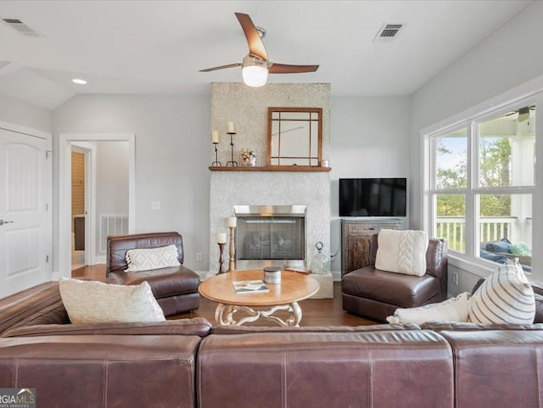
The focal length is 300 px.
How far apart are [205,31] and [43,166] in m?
3.23

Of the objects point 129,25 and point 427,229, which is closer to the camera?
point 129,25

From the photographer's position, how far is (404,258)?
3.00m

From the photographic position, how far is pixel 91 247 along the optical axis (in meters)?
5.33

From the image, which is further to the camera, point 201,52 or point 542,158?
point 201,52

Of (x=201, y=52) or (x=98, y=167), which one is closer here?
(x=201, y=52)

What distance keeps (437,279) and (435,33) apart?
2323mm

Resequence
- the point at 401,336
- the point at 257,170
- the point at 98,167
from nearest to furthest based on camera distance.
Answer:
the point at 401,336 < the point at 257,170 < the point at 98,167

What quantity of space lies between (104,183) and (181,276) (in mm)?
3393

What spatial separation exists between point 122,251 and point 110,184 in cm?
270

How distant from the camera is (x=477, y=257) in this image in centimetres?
308

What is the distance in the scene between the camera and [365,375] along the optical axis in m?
0.85

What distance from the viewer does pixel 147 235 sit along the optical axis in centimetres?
350

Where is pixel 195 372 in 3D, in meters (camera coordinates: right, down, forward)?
(-0.22, 0.49, 0.87)

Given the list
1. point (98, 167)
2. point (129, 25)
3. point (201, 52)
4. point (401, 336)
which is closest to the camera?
point (401, 336)

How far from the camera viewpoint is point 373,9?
2.27 meters

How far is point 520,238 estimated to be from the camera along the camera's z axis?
254 cm

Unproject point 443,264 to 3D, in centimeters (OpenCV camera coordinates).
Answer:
(179, 63, 301)

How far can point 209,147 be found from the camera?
432 cm

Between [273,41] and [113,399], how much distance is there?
2.88 m

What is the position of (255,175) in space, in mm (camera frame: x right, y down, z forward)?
(-205, -378, 3971)

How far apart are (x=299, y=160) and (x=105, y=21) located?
97.9 inches

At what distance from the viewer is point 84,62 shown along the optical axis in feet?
11.0
